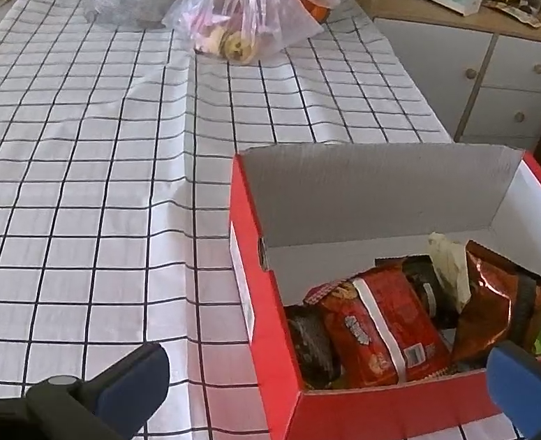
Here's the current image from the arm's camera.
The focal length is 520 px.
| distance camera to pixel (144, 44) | 745 millimetres. |
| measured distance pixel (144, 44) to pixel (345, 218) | 464 millimetres. |
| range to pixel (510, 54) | 999 millimetres. |
